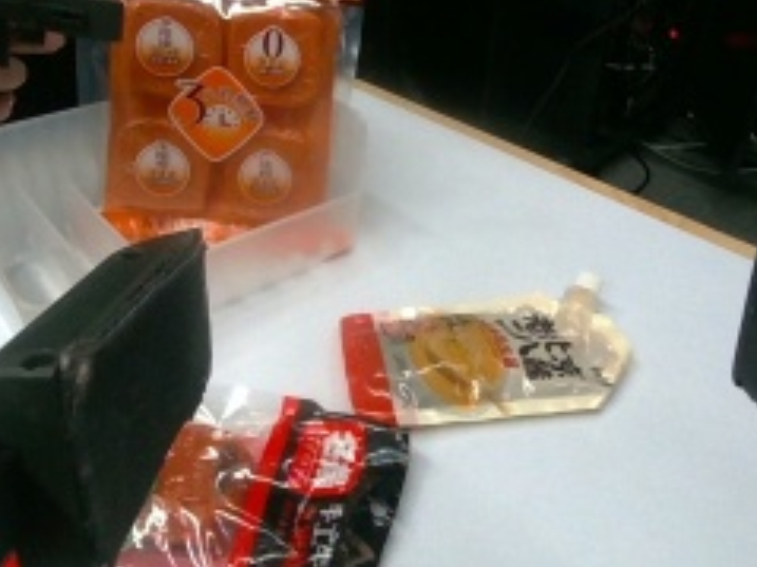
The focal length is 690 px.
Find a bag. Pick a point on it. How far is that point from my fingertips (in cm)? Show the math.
Where the fingertips would meet: at (458, 292), depth: about 11.2 cm
Bag: at (216, 99), depth: about 45.0 cm
Forward = object depth - fingertip depth = 45.0 - 11.2 = 33.8 cm
Right of the fingertips: about -13.1 cm
Down from the fingertips: about -10.1 cm
Total distance = sqrt(forward^2 + right^2 + down^2) = sqrt(33.8^2 + (-13.1)^2 + (-10.1)^2) = 37.6 cm
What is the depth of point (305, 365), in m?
0.39
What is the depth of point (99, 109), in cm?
45.8
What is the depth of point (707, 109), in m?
2.11
